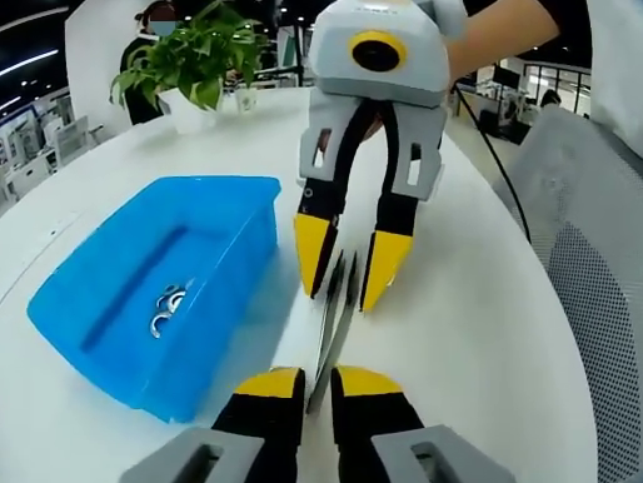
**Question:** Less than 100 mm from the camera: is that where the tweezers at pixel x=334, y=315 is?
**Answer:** No.

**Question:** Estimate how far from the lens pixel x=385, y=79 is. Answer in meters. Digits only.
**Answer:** 0.116

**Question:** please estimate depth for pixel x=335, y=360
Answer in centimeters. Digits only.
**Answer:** 13.0

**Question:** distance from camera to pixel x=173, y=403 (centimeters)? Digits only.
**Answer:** 8.3

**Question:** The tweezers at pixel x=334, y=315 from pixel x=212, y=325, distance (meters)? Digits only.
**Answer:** 0.072

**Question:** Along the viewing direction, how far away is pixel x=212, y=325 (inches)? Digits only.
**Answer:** 4.6

